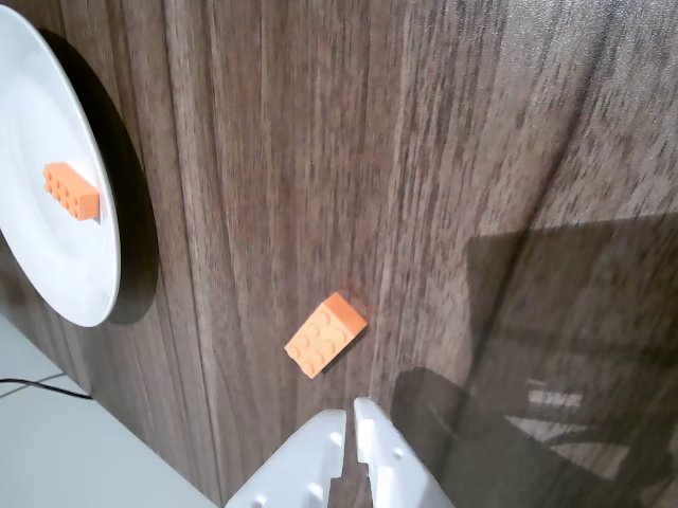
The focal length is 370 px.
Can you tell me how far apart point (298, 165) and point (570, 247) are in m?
0.084

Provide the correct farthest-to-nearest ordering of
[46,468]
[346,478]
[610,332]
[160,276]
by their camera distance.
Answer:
[46,468], [160,276], [346,478], [610,332]

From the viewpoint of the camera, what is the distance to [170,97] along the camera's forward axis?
157mm

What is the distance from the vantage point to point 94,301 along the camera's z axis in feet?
0.748

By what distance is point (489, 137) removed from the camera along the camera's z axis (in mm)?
92

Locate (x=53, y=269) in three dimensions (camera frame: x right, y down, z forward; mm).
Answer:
(-185, -6, 267)

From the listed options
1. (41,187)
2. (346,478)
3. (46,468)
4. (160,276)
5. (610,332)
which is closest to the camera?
(610,332)

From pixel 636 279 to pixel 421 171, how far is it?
0.186 feet

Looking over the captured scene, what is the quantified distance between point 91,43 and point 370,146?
0.518 feet

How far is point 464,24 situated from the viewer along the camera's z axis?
0.286ft

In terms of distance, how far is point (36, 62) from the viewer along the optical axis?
190 millimetres

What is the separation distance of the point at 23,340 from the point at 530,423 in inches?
20.82

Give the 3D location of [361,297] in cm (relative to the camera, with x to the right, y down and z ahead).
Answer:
(1.9, 0.7, 13.2)

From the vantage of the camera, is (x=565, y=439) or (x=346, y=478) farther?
(x=346, y=478)

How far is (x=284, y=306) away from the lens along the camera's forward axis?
15.7cm

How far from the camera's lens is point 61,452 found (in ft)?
1.149

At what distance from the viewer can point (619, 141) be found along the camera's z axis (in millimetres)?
78

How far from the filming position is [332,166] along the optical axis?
12.1 cm

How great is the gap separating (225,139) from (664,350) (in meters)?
0.150

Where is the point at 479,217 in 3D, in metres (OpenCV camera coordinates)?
(0.046, -0.016, 0.100)

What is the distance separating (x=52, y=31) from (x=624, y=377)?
0.938 feet

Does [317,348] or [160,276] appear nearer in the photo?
[317,348]
